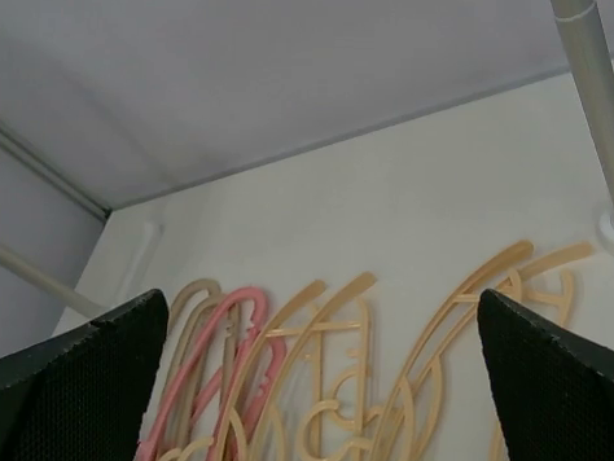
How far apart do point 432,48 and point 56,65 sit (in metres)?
0.571

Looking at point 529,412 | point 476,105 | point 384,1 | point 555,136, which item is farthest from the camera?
point 476,105

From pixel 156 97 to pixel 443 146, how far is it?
45.9 centimetres

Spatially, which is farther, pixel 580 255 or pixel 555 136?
pixel 555 136

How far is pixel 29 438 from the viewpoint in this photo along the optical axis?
82mm

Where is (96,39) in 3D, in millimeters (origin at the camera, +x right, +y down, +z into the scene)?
(-304, -276, 743)

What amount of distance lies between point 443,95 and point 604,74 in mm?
403

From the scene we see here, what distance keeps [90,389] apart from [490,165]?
1.851ft

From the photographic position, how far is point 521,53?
2.082 feet

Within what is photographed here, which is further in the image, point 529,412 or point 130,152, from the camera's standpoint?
point 130,152

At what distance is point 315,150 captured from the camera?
797mm

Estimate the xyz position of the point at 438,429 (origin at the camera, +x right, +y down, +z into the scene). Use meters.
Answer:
(0.117, 0.177, 0.446)

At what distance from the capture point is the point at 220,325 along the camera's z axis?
2.194 feet

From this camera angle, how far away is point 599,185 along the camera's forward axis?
0.498 meters

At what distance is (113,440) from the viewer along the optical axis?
0.371ft

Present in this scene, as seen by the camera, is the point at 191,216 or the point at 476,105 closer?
the point at 476,105

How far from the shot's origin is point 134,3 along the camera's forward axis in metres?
0.684

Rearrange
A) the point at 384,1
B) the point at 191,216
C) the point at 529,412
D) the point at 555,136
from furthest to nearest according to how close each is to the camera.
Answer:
1. the point at 191,216
2. the point at 384,1
3. the point at 555,136
4. the point at 529,412

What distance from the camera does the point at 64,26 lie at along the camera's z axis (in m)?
0.735

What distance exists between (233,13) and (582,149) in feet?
1.513

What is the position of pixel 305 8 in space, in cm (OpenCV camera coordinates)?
(-0.2, -28.3, 64.4)

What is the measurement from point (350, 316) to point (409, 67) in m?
0.350

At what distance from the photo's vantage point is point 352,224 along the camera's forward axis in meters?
0.654
